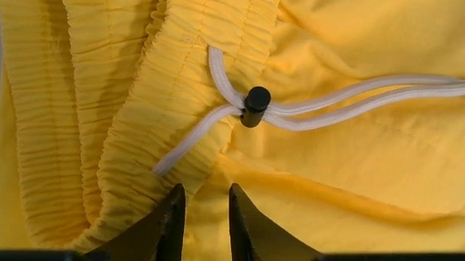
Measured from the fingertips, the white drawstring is 14.0 cm away.
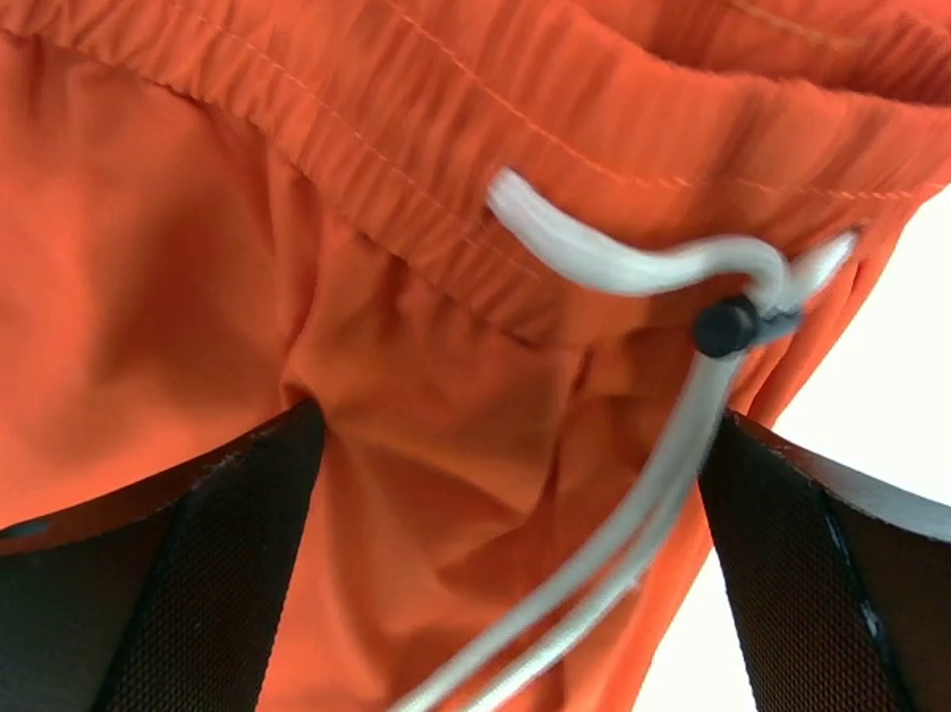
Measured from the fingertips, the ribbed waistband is 7.5 cm away.
